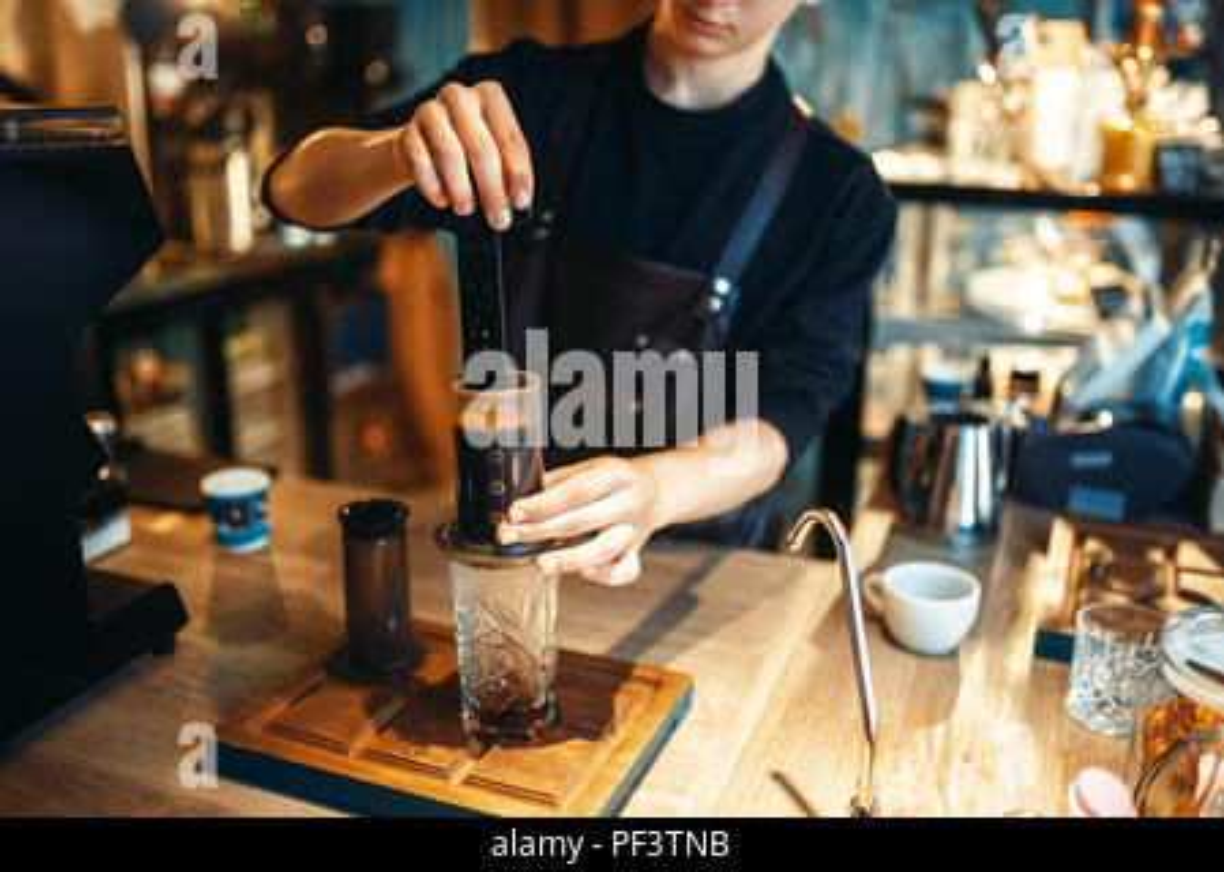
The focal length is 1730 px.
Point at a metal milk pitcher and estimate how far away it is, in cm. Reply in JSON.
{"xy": [952, 472], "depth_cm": 168.2}
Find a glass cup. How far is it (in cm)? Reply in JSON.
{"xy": [505, 647], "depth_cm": 127.3}
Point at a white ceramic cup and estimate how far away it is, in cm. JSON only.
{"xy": [925, 606], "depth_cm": 141.9}
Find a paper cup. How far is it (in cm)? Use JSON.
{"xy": [238, 508], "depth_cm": 161.0}
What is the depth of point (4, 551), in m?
1.29
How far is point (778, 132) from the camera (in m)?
1.72
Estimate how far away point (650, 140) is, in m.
1.72
